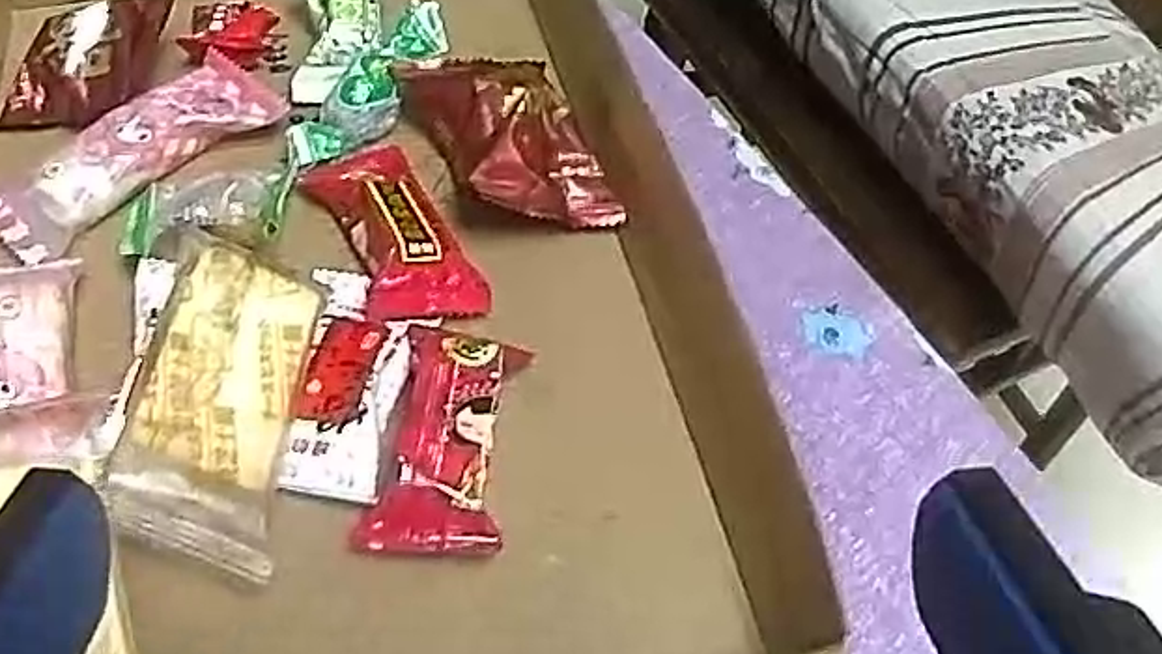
Width of the snacks at (262, 255) greater than 20 mm?
(A) Yes
(B) No
A
what is distance of the cardboard tray at (710, 329) to the camera
(A) 163 mm
(B) 516 mm
(C) 290 mm
(D) 919 mm
C
